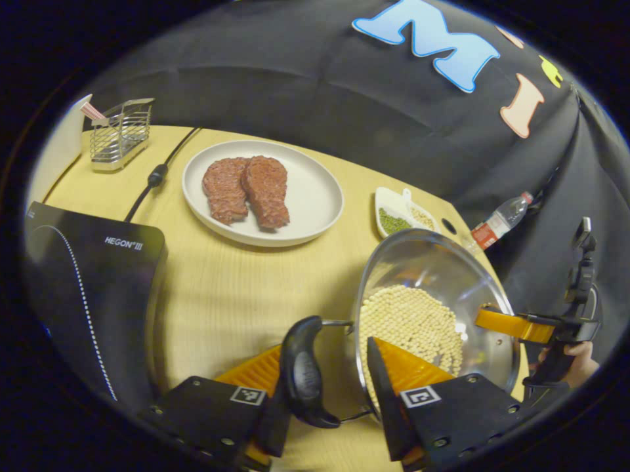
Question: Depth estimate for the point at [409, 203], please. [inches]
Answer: 16.5 in

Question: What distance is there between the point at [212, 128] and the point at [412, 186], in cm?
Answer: 54.2 cm

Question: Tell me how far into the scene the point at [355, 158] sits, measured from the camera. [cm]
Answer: 45.1 cm

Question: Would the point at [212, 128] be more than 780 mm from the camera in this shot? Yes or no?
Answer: No

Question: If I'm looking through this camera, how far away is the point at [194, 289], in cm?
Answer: 16.6 cm

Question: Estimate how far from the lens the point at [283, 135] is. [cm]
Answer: 37.8 cm

